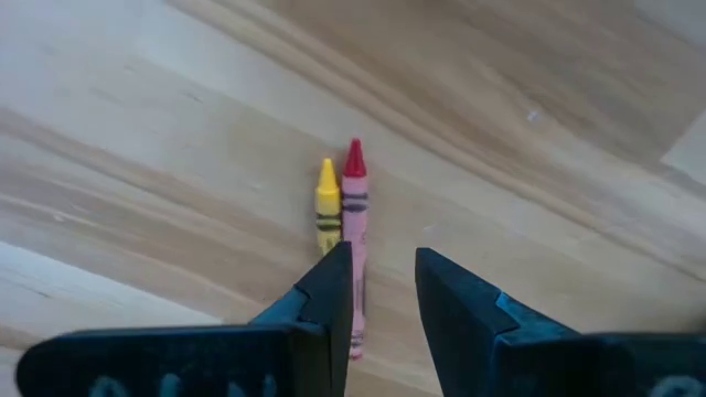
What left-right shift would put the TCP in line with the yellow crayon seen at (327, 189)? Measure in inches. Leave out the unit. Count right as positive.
-0.8
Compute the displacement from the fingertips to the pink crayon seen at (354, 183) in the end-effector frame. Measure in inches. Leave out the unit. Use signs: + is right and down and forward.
[-0.5, -0.8, +0.6]
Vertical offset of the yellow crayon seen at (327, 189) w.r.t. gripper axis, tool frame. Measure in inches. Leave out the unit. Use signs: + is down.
-0.7
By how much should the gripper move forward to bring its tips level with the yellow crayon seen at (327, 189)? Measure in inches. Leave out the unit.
0.6
